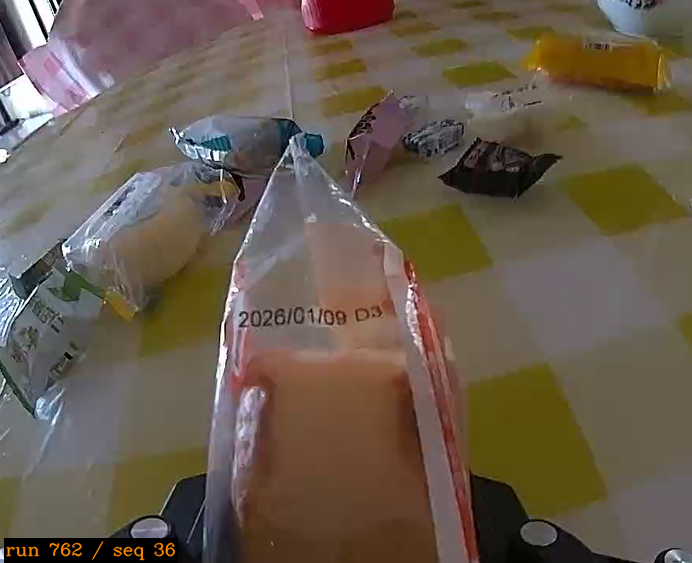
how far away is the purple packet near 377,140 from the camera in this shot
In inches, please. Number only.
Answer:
10.7
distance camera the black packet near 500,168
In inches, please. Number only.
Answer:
8.9
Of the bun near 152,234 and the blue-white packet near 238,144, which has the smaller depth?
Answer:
bun
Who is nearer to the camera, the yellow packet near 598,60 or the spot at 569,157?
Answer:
spot at 569,157
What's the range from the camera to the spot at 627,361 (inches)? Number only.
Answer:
6.0
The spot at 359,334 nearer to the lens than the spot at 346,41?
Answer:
Yep
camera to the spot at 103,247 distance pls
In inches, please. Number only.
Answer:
9.2
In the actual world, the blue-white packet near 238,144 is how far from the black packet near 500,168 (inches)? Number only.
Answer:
6.0
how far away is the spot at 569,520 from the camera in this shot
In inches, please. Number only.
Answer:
4.7
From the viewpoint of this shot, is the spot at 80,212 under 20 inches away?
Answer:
Yep
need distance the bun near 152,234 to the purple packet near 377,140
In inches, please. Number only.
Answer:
5.3
